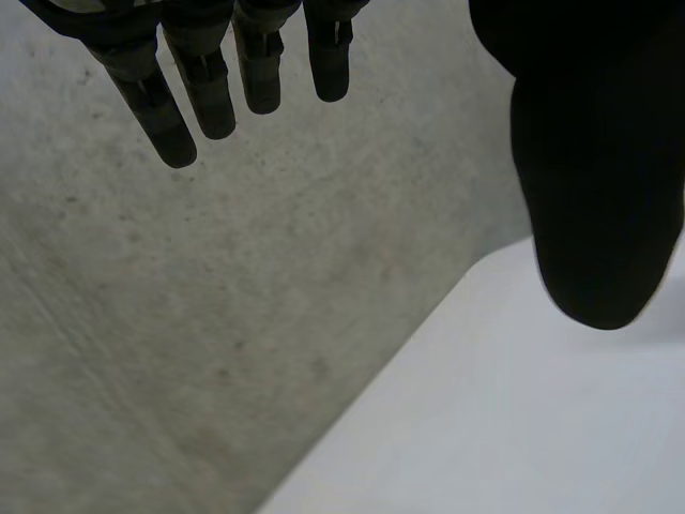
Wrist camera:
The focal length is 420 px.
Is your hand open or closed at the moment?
Open, with the fingers extended.
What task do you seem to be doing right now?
No clear task is visible; your hand is just held near a smooth white surface with nothing in its grasp.
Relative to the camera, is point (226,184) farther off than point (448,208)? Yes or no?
No.
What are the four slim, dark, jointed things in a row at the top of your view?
They look like the fingers of your own robotic hand.
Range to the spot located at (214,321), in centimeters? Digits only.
53.7
